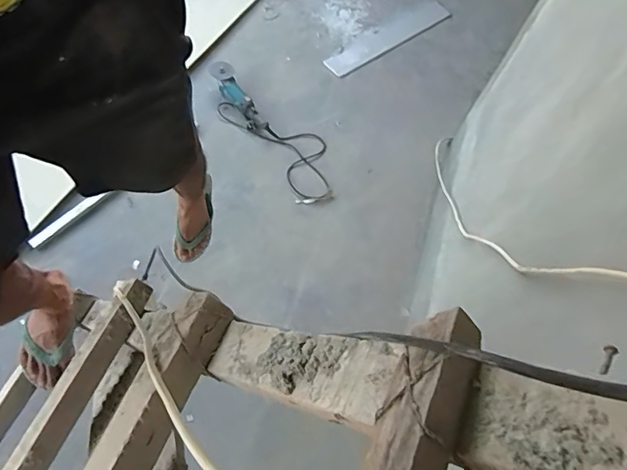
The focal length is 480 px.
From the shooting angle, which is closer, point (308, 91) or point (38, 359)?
point (38, 359)

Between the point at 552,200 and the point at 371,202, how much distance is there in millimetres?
943

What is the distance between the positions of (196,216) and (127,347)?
521 millimetres

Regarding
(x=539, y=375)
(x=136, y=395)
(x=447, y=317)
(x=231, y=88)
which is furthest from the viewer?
(x=231, y=88)

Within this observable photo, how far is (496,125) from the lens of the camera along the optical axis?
139.5 cm

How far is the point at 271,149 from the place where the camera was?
1.856 m

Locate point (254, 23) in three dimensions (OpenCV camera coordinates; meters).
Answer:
(-0.283, -0.994, 2.221)

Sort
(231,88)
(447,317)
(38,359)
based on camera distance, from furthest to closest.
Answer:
1. (231,88)
2. (38,359)
3. (447,317)

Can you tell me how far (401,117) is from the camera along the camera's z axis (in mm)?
2032

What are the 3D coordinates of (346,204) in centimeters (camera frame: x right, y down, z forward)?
(11.3, -11.4, 179.0)

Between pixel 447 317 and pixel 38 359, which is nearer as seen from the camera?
pixel 447 317

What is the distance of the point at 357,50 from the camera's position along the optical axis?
2.162 meters

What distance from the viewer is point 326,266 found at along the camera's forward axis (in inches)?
64.55

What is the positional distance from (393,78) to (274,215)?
89.3cm

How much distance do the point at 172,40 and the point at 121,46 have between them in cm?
5.9

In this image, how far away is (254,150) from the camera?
6.027ft

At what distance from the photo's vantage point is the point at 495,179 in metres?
1.279

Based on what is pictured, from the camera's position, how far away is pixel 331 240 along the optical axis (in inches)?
66.79

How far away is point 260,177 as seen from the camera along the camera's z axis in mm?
1789

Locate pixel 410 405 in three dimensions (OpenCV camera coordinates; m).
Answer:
(0.060, 0.107, 0.310)

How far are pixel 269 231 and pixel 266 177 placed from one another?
0.757ft

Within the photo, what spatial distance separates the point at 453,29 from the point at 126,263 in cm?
190.2

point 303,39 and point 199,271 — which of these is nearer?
point 199,271
